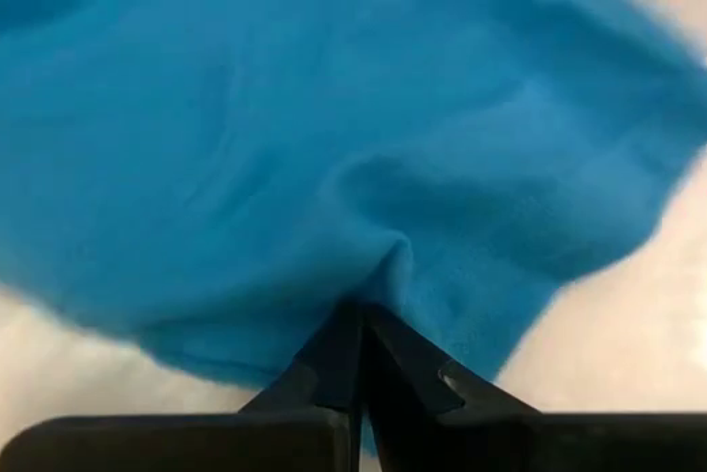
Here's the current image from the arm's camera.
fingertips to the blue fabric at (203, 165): 6 centimeters
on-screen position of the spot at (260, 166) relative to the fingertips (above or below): above
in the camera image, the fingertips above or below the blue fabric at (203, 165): below
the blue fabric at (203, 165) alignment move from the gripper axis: 4 centimeters to the left; 4 centimeters up
